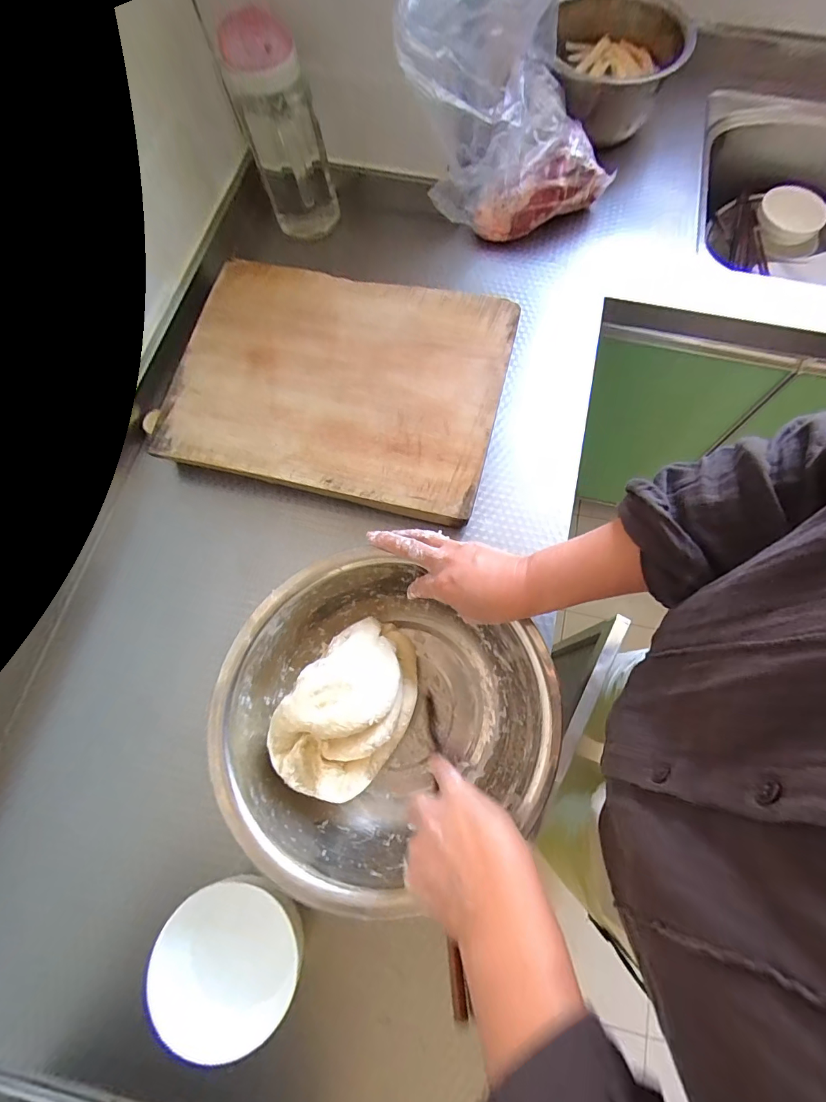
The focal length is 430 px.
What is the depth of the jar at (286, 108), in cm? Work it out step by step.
Edges: (239, 7), (317, 238)
True size ≈ 30.6 cm
Apparent size = √((317 − 239)² + (238 − 7)²) = 244 px
Distance from the camera = focal length × true size / apparent size = 430 × 30.6 / 244 = 53.9 cm
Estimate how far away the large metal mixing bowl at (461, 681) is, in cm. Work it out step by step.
Edges: (374, 553), (374, 919)
True size ≈ 34.0 cm
Apparent size = 919 − 553 = 366 px
Distance from the camera = focal length × true size / apparent size = 430 × 34.0 / 366 = 39.9 cm
